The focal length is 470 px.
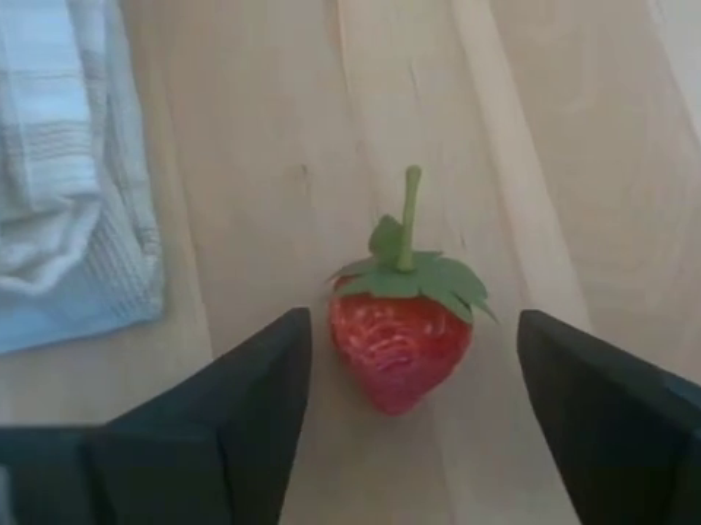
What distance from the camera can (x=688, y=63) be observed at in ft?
0.422

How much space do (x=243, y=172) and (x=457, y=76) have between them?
0.062 m

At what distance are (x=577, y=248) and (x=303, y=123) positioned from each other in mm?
77

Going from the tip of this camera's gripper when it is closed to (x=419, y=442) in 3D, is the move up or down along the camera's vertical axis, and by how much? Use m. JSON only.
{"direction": "down", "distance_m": 0.023}

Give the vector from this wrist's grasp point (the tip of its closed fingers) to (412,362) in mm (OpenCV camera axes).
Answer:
(-2, 1, -18)

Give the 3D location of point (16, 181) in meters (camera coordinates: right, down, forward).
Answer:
(-0.055, -0.013, 0.079)

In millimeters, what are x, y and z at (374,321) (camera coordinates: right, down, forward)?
(5, 11, 90)

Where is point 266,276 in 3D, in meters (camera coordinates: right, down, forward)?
(-0.020, 0.003, 0.115)

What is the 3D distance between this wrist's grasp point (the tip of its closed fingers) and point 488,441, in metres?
0.030

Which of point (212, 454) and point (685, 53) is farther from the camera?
point (685, 53)

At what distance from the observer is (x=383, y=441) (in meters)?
0.110

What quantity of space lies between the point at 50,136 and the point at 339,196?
0.061 meters

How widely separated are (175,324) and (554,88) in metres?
0.115

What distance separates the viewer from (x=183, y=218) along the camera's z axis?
117 millimetres

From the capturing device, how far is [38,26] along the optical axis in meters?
0.087

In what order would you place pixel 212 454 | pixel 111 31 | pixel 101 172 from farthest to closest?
pixel 111 31
pixel 101 172
pixel 212 454

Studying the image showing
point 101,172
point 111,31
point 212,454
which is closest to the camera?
point 212,454

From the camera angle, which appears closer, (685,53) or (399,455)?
(399,455)

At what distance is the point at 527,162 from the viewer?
122 mm

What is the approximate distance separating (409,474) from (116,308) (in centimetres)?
7.4

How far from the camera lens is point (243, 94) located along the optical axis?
12.4 cm

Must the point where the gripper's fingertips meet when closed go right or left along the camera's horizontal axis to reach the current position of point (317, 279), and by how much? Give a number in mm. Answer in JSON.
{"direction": "left", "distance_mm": 21}

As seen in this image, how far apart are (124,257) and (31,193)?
0.81 inches

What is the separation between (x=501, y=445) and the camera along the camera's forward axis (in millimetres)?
110

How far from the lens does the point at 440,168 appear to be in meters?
0.121

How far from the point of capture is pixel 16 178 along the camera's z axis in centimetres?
7.9

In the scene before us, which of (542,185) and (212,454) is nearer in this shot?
(212,454)
